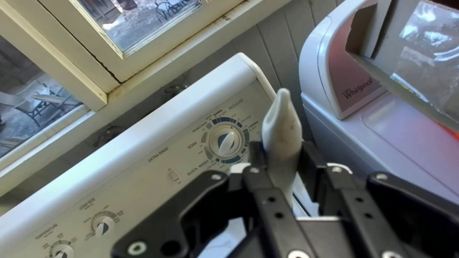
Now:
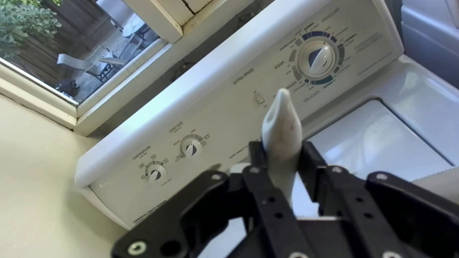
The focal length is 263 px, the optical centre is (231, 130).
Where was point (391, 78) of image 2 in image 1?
hidden
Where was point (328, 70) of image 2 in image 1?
[236, 151]
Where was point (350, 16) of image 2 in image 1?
[252, 106]
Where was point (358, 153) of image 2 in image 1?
hidden
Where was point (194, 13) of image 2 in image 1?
[121, 82]
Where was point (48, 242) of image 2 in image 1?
out of view
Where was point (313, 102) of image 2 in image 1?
hidden
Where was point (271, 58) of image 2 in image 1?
[184, 139]
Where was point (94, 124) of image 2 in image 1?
[0, 190]
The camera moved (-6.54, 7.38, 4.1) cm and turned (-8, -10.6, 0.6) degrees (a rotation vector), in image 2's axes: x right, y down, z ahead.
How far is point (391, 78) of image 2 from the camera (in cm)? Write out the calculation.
In image 1: hidden, so can't triangulate
Depth ≈ 46.9 cm
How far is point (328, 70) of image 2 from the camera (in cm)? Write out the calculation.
In image 1: (236, 151)
Lens distortion: small
With the camera's turn undone = (236, 151) rotated by (8, 10.6, -0.6) degrees = (285, 114)
Parallax in y = 114 - 70 = 44 px
Pixels from centre = 114 - 130 = -16 px
Depth = (focal length × move down - pixels from centre × move ahead) / parallax = (263 × 7.38 - (-16) × 4.1) / 44 = (1940.94 - (-65.6)) / 44 = 2006.54 / 44 = 45.6 cm
